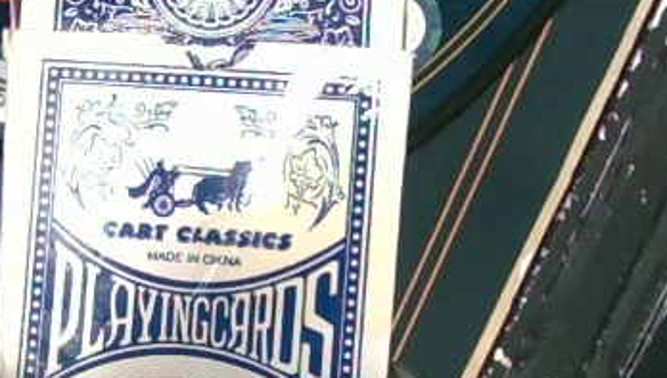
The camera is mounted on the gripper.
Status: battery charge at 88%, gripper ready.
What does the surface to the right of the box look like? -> It is a dark surface with thin orange-brown lines running diagonally across it.
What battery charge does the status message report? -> 88%
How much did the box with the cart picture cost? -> The photo can't tell us that.
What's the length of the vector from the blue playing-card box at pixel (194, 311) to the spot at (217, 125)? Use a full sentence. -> The Euclidean distance from the blue playing-card box at pixel (194, 311) to the spot at (217, 125) measures 29 millimeters.
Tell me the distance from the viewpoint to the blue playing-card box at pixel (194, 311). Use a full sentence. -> The camera sees the blue playing-card box at pixel (194, 311) at a depth of 123 millimeters.
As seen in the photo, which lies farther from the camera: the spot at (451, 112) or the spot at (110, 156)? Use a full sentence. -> Of the spot at (451, 112) and the spot at (110, 156), the more distant from the viewpoint is the spot at (451, 112).
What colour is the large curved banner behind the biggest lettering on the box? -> The banner is blue.
